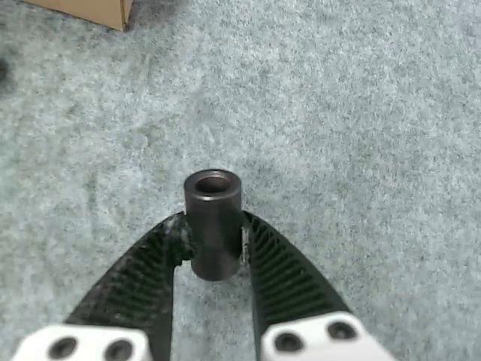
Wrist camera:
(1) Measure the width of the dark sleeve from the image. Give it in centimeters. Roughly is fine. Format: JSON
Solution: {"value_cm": 2}
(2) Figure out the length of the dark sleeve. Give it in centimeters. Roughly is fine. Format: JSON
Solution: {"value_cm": 4}
